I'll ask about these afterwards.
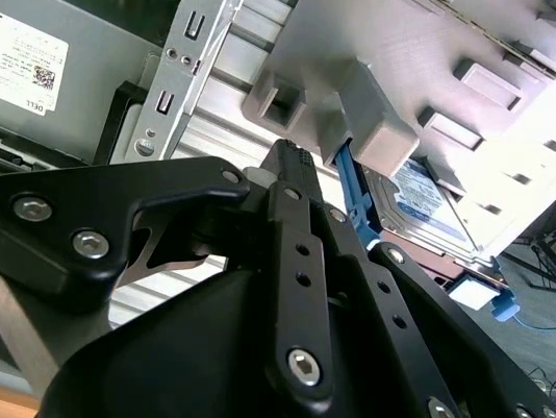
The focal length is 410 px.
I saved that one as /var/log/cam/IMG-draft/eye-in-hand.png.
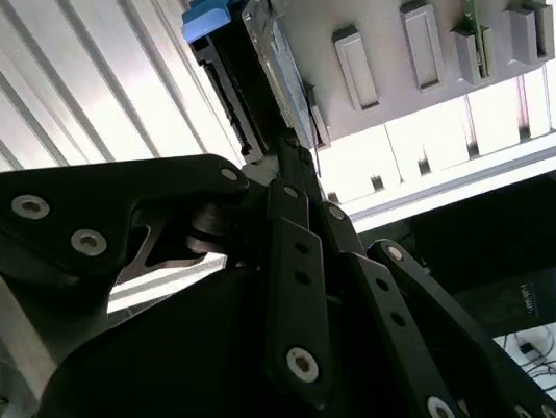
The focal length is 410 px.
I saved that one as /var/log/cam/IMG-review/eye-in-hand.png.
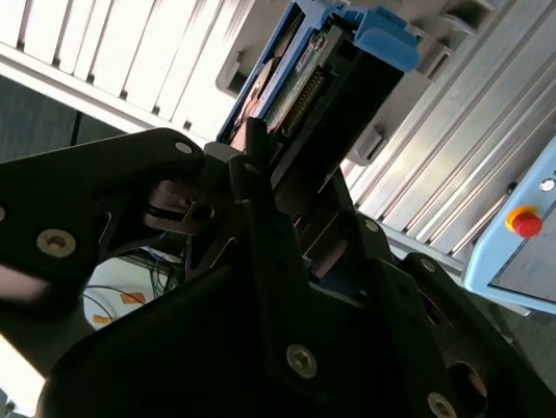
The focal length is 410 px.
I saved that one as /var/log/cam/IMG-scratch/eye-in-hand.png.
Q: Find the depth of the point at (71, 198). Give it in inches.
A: Approximately 3.1 inches.
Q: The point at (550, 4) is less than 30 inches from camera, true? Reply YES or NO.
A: YES.
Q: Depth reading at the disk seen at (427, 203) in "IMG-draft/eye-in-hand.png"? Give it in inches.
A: Approximately 12.1 inches.
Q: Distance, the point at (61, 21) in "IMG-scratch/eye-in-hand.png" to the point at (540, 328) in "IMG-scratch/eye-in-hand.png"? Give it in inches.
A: Approximately 87.1 inches.
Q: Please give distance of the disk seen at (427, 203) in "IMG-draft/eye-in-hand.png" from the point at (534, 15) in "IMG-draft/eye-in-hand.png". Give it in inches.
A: Approximately 6.6 inches.
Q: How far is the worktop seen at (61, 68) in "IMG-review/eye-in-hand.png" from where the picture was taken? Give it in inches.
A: Approximately 11.6 inches.
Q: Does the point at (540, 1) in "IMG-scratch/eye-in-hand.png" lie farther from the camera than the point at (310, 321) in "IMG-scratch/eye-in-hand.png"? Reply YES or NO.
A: YES.
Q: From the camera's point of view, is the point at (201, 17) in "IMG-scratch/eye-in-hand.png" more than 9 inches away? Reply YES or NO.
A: YES.
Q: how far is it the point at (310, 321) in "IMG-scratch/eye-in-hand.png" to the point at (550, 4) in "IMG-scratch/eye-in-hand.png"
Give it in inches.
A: Approximately 19.2 inches.
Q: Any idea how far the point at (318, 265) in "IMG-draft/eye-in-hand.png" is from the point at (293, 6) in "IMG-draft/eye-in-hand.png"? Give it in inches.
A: Approximately 11.2 inches.
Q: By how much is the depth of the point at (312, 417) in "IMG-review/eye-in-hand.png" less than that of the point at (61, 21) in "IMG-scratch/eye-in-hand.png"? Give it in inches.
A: 13.8 inches.
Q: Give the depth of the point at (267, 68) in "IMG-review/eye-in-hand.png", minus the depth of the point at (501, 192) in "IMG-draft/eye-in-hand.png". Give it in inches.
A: -10.5 inches.
